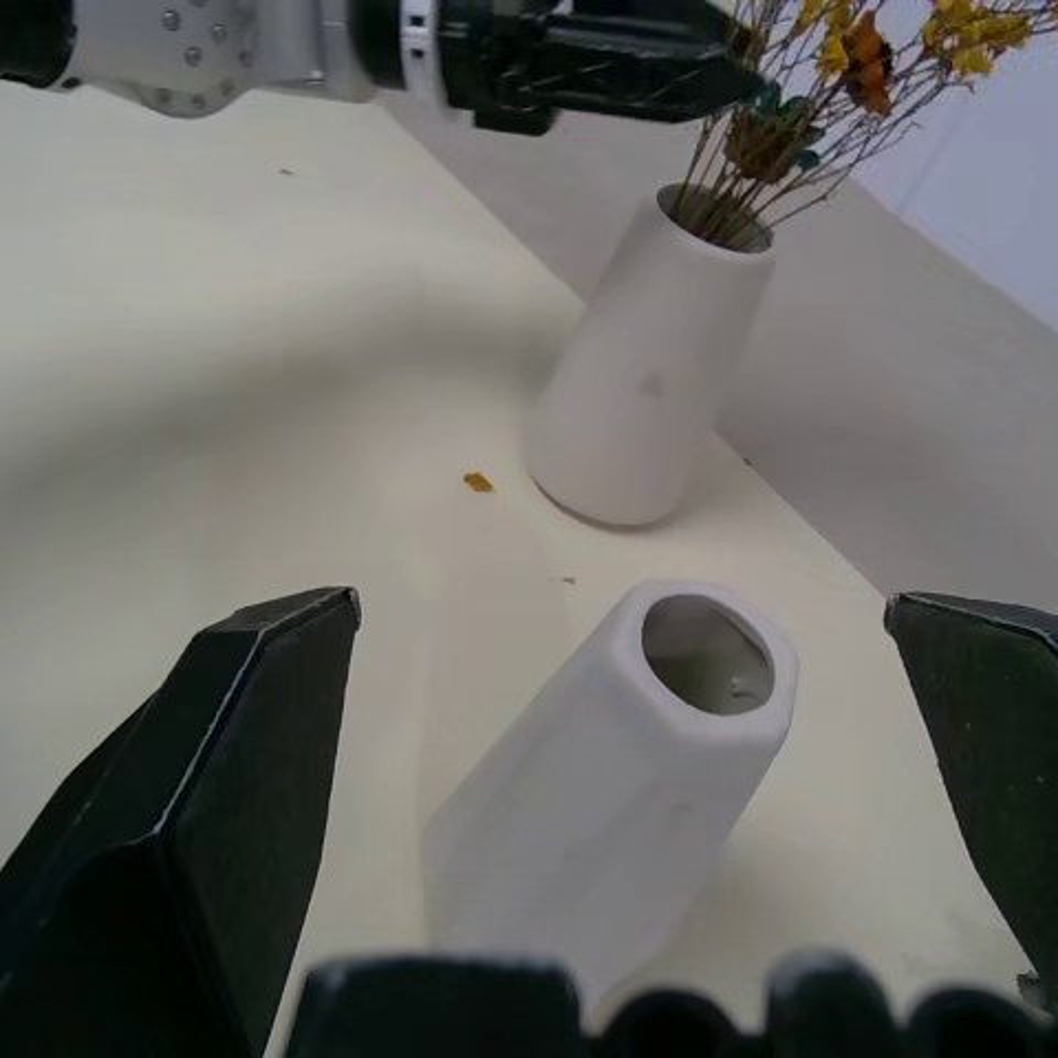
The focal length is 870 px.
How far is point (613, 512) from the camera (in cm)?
39.7
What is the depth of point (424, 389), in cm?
43.4
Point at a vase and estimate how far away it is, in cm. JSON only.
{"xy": [620, 424], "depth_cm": 36.9}
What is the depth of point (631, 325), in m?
0.348
